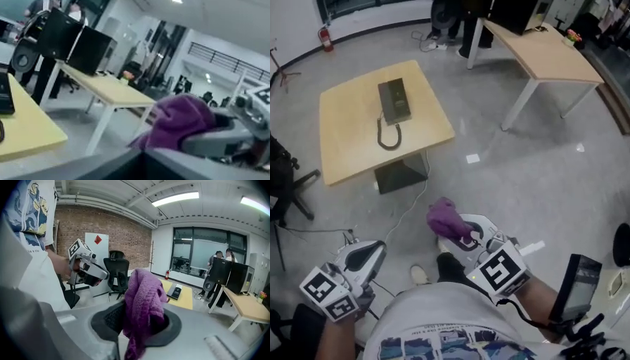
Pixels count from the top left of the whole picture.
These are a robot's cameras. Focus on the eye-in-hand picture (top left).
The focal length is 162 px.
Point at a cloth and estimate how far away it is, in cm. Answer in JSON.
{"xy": [182, 117], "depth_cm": 19.3}
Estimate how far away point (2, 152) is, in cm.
32.1
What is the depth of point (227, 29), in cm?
336.0
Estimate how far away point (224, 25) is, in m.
3.262
